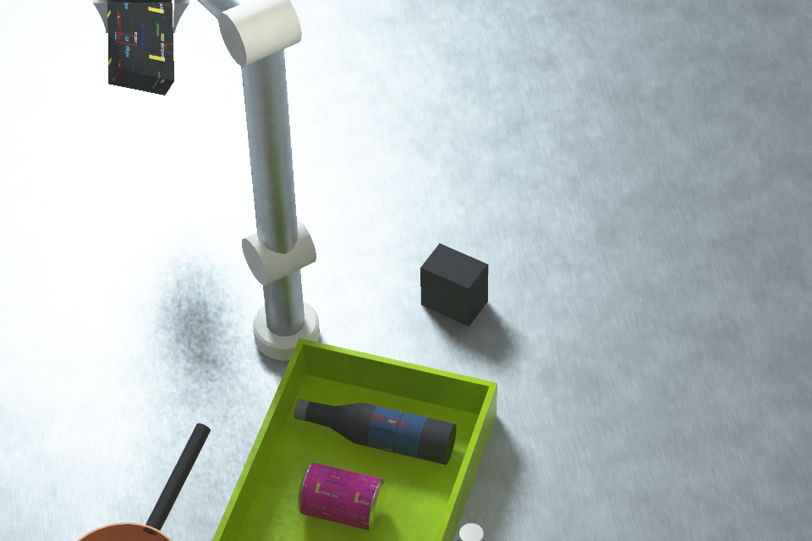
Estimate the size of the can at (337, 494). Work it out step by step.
Physical span ≈ 12.0 cm
Opposite edges: (300, 486), (384, 506)
Span in the image = √((384 - 300)² + (506 - 486)²) = 86 px
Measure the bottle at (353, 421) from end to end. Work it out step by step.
Physical span ≈ 23.7 cm
Opposite edges: (295, 408), (453, 445)
Span in the image = √((453 - 295)² + (445 - 408)²) = 162 px
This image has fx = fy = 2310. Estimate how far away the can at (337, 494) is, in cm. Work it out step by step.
Depth = focal length · physical span / span in the image = 2310 · 12.0 / 86 = 322.3 cm
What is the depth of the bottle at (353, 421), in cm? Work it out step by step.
Depth = focal length · physical span / span in the image = 2310 · 23.7 / 162 = 337.9 cm
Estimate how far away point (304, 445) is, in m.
3.339
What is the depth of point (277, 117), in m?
3.082
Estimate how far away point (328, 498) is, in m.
3.201
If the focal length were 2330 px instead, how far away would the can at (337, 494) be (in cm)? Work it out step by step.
Depth = focal length · physical span / span in the image = 2330 · 12.0 / 86 = 325.1 cm
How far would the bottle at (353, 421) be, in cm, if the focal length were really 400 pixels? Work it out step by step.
Depth = focal length · physical span / span in the image = 400 · 23.7 / 162 = 58.5 cm
